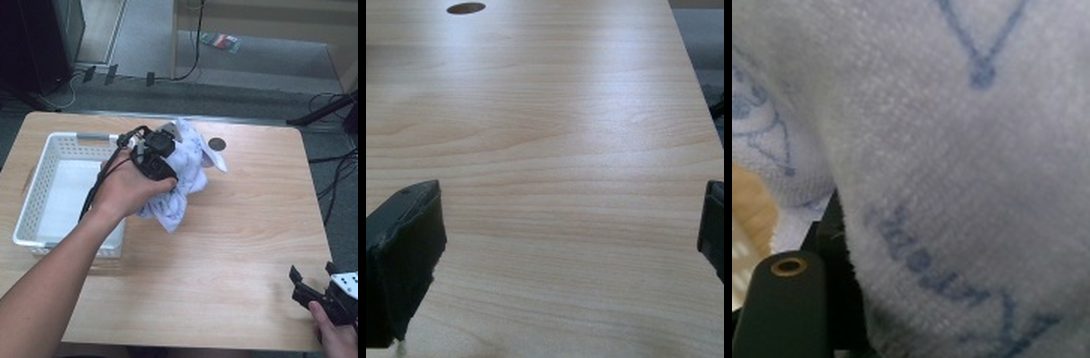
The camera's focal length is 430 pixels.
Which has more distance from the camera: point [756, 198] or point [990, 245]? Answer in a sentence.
Ranking point [990, 245] and point [756, 198] by depth, the farther comes out as point [756, 198].
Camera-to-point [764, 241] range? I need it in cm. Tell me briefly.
The camera depth at point [764, 241] is 23.2cm.
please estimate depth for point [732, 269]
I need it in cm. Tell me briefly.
Looking through the camera, point [732, 269] is about 17.3cm away.
